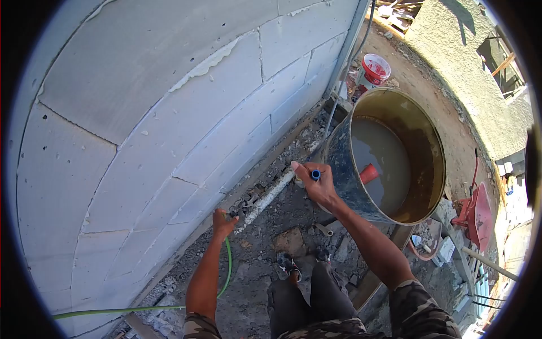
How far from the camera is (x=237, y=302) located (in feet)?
3.502

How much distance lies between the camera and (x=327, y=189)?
0.356 meters

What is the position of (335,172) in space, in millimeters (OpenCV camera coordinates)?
(250, 18, 677)

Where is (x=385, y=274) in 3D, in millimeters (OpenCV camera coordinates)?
(242, 230, 265)

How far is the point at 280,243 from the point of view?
3.944ft

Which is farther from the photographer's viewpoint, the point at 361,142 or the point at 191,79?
the point at 361,142

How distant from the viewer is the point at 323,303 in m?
0.530

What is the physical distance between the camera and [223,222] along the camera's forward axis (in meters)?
0.552

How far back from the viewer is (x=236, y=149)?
66.2cm

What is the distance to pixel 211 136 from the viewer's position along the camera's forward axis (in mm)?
456

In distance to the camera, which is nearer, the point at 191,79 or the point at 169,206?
the point at 191,79

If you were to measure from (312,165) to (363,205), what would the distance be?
13.58 inches

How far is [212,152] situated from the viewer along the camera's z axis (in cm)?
51.3

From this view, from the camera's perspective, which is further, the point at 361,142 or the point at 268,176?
the point at 268,176

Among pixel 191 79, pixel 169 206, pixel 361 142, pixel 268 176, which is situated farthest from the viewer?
pixel 268 176

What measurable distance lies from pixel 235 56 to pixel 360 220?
433 millimetres

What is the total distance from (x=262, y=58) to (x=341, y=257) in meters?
1.419

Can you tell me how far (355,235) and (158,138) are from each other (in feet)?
1.528

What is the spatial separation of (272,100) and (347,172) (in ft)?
1.207

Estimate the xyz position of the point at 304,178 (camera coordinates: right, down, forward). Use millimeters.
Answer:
(63, 21, 357)

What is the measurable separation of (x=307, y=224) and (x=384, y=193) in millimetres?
630

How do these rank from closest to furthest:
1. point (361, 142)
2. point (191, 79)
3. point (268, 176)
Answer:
point (191, 79)
point (361, 142)
point (268, 176)

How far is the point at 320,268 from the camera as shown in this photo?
0.742m
